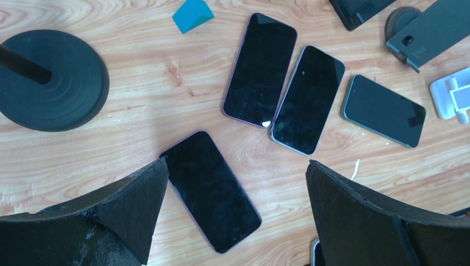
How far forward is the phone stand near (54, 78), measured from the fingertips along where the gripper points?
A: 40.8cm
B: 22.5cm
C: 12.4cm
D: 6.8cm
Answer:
C
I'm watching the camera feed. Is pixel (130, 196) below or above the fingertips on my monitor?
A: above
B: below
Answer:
B
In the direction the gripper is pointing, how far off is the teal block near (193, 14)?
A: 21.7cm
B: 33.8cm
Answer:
A
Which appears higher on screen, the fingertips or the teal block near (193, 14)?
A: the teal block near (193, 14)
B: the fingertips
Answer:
A
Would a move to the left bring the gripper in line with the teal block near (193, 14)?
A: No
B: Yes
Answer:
B
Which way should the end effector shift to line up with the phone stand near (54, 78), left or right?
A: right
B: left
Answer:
B
